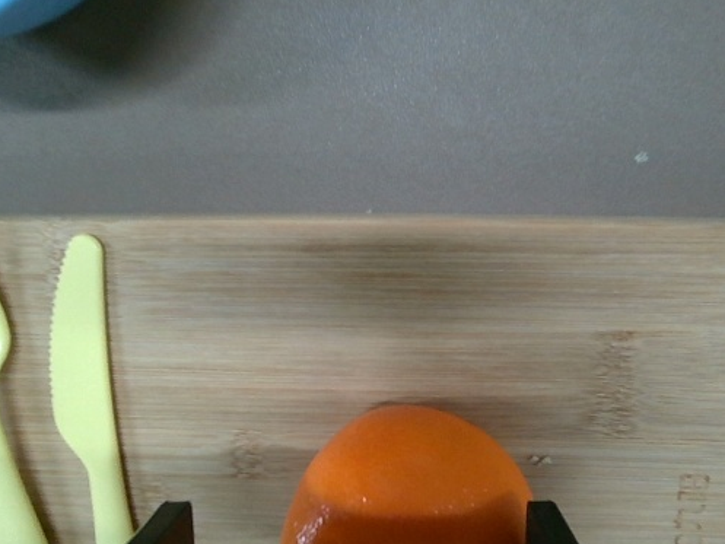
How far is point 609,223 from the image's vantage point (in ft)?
0.562

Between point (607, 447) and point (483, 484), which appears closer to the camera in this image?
point (483, 484)

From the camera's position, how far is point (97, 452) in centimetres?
19.9

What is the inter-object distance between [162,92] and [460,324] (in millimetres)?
122

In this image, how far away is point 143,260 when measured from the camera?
188 mm

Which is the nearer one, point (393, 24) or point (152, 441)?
point (393, 24)

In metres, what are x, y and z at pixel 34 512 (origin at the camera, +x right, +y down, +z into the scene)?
(-0.118, 0.087, 0.206)

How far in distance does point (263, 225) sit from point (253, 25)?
63mm

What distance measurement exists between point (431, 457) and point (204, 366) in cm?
8.6

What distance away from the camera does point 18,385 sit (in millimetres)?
199

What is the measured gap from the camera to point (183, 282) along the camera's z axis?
188 millimetres

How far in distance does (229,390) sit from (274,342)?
0.024m

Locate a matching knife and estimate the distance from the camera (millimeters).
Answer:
(88, 390), 196 millimeters

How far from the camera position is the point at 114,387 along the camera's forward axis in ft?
0.645

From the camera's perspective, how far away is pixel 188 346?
0.191m

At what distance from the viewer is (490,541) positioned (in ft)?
0.450

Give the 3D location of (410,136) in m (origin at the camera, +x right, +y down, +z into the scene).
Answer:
(0.016, -0.043, 0.183)

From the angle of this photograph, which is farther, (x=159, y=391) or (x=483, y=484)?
(x=159, y=391)
